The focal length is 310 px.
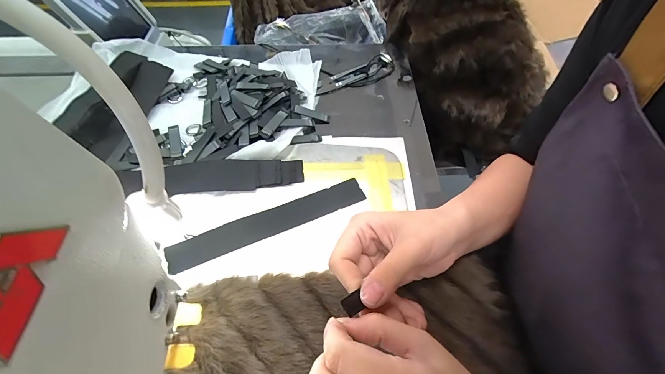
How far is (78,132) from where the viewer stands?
33.7 cm

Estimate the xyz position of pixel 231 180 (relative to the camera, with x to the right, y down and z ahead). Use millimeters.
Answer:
(-108, -7, 327)

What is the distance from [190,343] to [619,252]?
1.012 feet

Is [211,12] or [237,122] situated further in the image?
[211,12]

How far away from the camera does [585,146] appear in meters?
0.222

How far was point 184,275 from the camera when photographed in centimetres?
28.5

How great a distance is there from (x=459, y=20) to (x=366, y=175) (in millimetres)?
274

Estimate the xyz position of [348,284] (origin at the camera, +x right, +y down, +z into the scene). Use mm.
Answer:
(10, 65, 205)

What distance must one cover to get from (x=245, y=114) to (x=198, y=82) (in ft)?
0.367

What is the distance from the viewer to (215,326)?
0.808 feet

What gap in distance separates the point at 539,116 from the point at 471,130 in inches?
9.53

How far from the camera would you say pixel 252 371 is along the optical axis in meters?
0.229

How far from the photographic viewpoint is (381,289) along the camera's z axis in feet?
0.632

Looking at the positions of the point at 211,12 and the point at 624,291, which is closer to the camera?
the point at 624,291

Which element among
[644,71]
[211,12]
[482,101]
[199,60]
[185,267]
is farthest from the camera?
[211,12]

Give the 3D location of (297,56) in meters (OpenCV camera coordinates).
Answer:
(-0.047, -0.177, 0.415)

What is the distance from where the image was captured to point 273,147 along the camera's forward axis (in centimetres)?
34.5

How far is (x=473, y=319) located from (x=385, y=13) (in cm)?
49.4

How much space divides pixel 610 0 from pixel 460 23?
0.244 metres

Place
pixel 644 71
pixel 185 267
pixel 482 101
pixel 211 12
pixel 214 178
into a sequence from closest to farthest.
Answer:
pixel 644 71
pixel 185 267
pixel 214 178
pixel 482 101
pixel 211 12

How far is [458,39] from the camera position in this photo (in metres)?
0.454

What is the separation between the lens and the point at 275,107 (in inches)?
14.83

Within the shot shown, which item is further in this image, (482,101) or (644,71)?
(482,101)
